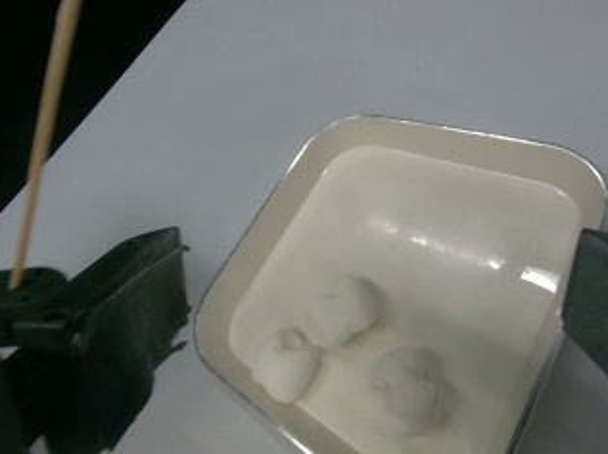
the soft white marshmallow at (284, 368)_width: 1in.
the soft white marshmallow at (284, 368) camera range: 7in.
